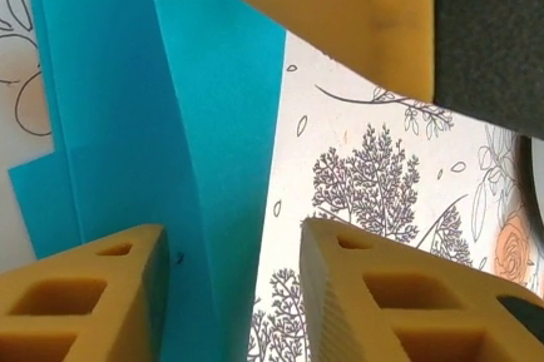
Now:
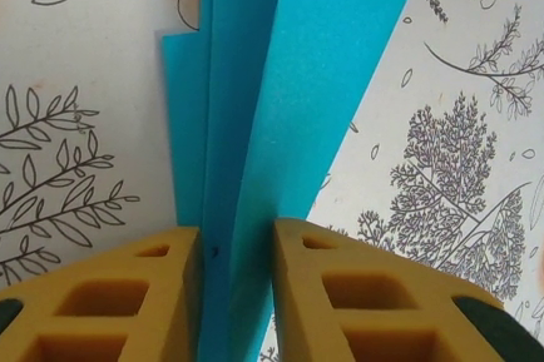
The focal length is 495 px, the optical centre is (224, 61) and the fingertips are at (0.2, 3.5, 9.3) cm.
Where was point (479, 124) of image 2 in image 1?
[395, 152]
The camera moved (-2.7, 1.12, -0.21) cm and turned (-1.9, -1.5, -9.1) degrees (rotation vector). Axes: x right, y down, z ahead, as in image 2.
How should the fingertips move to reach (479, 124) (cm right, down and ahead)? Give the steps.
Match in image 1: (395, 152)
Lens distortion: small
Corrected for the turn = (395, 152) rotated by (1.9, 1.5, 9.1) degrees = (393, 163)
Shift in x = 393 − 479 = -86 px
Pixels from centre = 393 − 224 = 169 px
Depth = (focal length × move right − pixels from centre × move ahead) / shift = (495 × (-2.7) − 169 × (-0.21)) / (-86) = (-1336.5 − (-35.49)) / (-86) = -1301.01 / (-86) = 15.1 cm
Right of the camera = (x − centre x) × depth / focal length = (479 − 224) × 15.1 / 495 = 7.8 cm
Down from the camera = (y − centre y) × depth / focal length = (124 − 61) × 15.1 / 495 = 1.9 cm
Offset = (right, down, depth) − fingertips = (7.8, 1.9, 15.1) − (0.2, 3.5, 9.3) = (7.6, -1.6, 5.8) cm
Would the fingertips close on that exact spot? no
